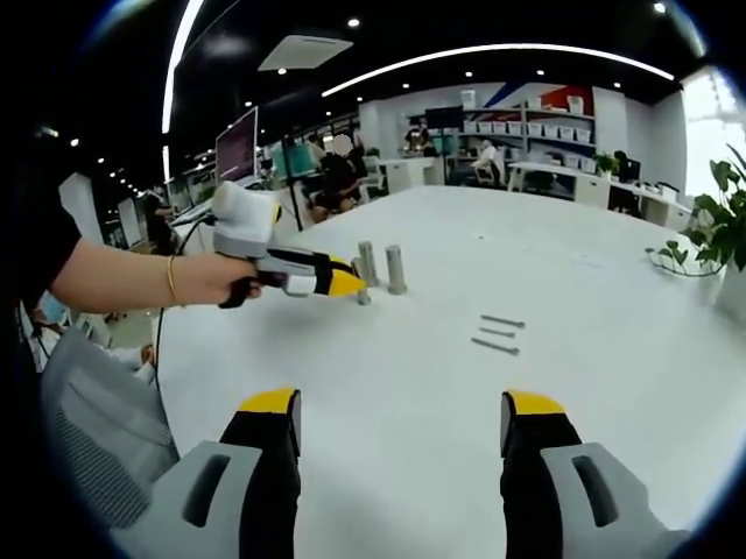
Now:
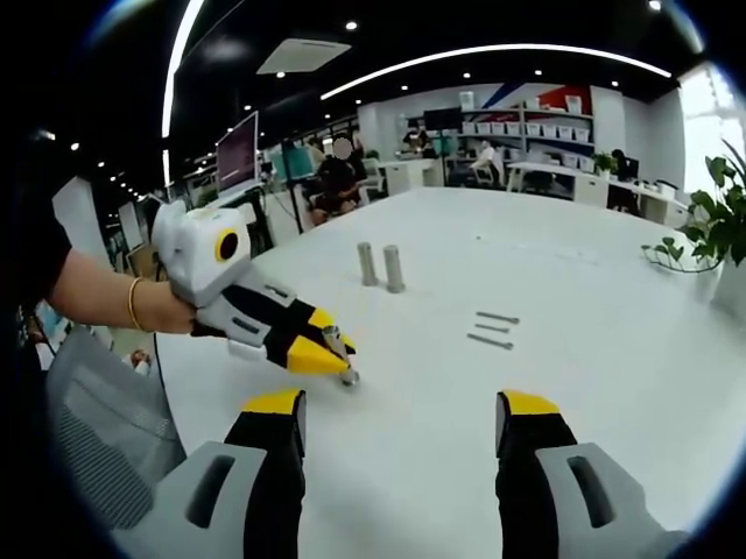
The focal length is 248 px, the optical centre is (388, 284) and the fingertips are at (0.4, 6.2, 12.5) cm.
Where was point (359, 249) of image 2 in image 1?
[360, 249]
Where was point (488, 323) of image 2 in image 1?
[492, 326]
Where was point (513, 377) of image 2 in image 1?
[518, 383]
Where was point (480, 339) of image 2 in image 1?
[485, 344]
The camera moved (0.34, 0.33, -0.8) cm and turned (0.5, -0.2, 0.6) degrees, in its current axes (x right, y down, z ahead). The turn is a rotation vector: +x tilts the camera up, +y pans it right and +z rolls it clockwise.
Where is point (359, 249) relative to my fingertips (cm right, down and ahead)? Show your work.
Match in image 1: (360, 249)
Lens distortion: small
Corrected for the turn = (360, 249) rotated by (-0.5, 0.2, -0.6) degrees = (361, 252)
Disparity in y = 252 - 249 = 3 px, too small to triangulate
Depth by eye ≈ 35.2 cm
Right of the camera = (x - centre x) · depth / focal length = (359 - 388) · 35.2 / 248 = -4.1 cm
Down from the camera = (y - centre y) · depth / focal length = (249 - 284) · 35.2 / 248 = -5.0 cm
Offset = (right, down, depth) - fingertips = (-4.1, -5.0, 35.2) - (0.4, 6.2, 12.5) = (-4.5, -11.2, 22.7) cm
If I closed now, would that point be between the fingertips? no
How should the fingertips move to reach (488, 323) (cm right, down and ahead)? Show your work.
Match in image 1: (492, 326)
Lens distortion: small
Corrected for the turn = (492, 326) rotated by (-0.5, 0.2, -0.6) degrees = (494, 327)
Disparity in x = 494 - 488 = 6 px, too small to triangulate
Depth by eye ≈ 26.6 cm
Right of the camera ≈ 11.4 cm
Down from the camera ≈ 4.4 cm
Offset = (right, down, depth) - fingertips = (11.4, 4.4, 26.6) - (0.4, 6.2, 12.5) = (11.0, -1.8, 14.1) cm
If I closed now, would that point be between the fingertips? no
